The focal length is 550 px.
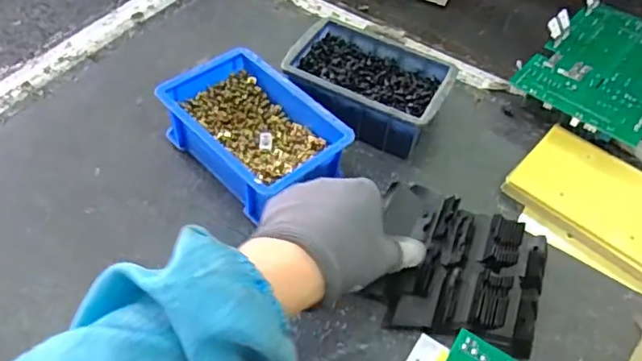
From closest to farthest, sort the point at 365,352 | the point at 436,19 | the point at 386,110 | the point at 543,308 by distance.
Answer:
the point at 365,352 < the point at 543,308 < the point at 386,110 < the point at 436,19

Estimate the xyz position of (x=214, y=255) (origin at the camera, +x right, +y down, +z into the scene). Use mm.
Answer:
(-54, 38, 278)

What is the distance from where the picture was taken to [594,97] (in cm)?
54.6

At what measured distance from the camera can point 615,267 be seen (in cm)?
45.7

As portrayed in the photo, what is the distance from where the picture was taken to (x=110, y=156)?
1.586 feet

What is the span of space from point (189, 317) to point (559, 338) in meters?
0.293

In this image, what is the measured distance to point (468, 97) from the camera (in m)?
0.587

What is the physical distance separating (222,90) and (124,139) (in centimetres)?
9.9

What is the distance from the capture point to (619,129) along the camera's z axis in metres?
0.513

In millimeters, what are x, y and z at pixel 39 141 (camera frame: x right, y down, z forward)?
(-247, -34, 484)

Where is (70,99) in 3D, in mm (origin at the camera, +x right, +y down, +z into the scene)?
(-239, -77, 525)

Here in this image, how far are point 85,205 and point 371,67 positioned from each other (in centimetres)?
29.1

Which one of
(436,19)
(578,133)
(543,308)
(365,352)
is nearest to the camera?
(365,352)

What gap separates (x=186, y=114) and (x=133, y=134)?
0.248 ft

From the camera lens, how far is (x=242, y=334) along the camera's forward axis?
262mm

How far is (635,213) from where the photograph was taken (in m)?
0.482

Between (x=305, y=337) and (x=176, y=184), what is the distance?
0.176 meters

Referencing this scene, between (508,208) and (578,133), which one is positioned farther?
(578,133)

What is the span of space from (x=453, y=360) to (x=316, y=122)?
240mm

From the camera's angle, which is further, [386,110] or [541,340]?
[386,110]

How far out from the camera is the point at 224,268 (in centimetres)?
27.4

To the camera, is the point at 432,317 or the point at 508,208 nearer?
the point at 432,317

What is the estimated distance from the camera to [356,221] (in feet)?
1.187
